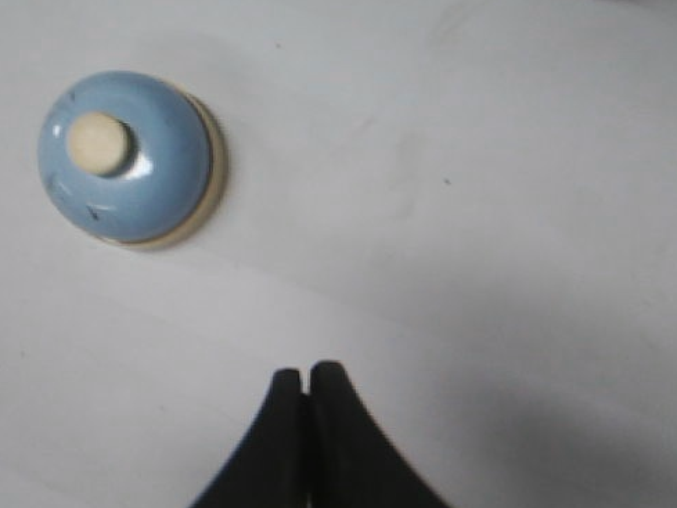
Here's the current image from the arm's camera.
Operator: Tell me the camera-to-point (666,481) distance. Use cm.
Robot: approx. 24.9 cm
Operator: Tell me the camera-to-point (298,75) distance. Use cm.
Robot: approx. 25.8 cm
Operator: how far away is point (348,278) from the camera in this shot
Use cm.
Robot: approx. 25.4 cm
